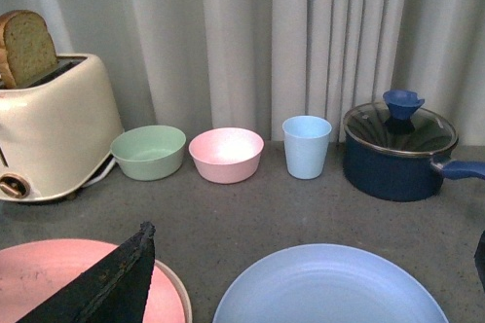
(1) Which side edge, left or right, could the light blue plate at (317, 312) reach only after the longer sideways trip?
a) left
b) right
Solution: a
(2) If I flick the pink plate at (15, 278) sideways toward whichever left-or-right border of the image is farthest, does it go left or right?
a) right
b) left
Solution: a
